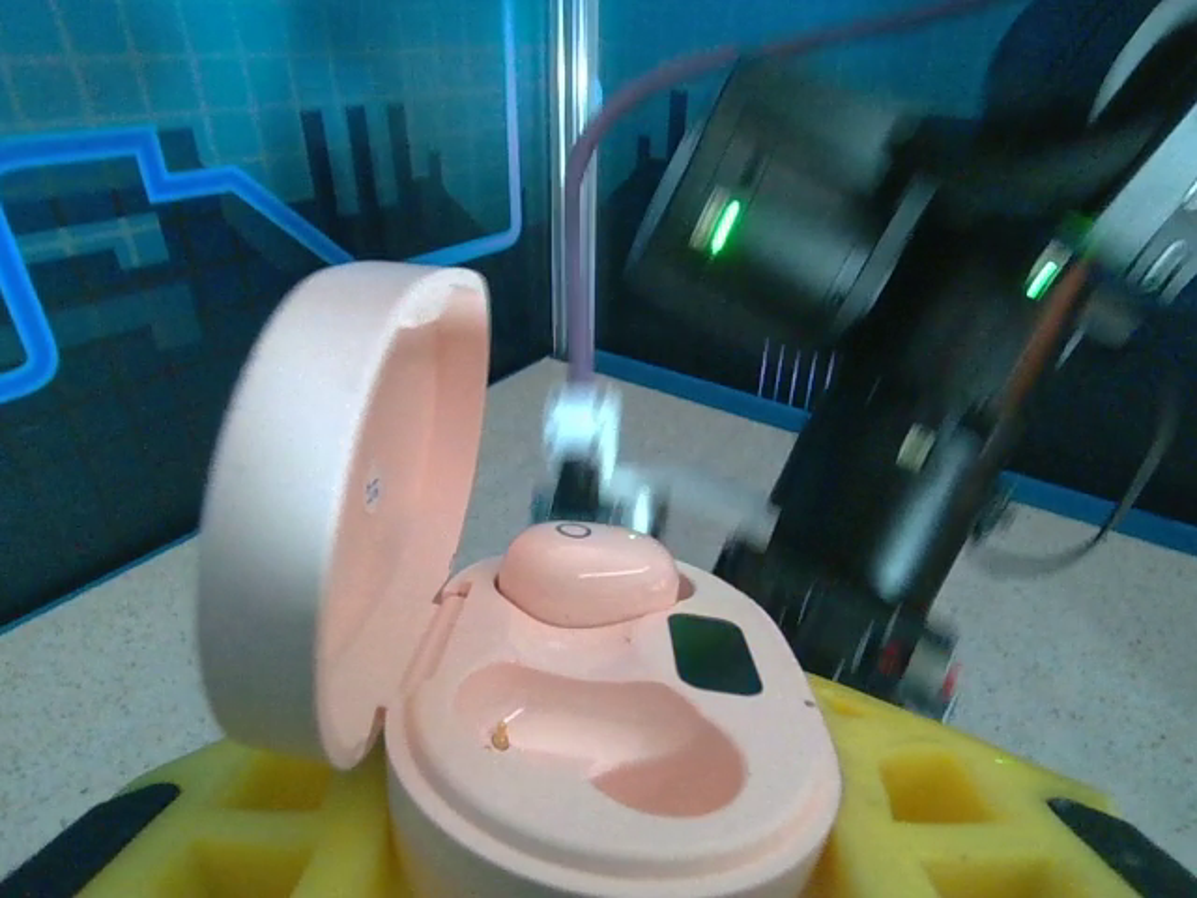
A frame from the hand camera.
Suppose the left side of the image were blacked out. Would the lid be hidden?
Answer: yes
Would light from a torch held at the lid have to travel left or right across the picture to reach the pink earbud at (571, 575)?
Answer: right
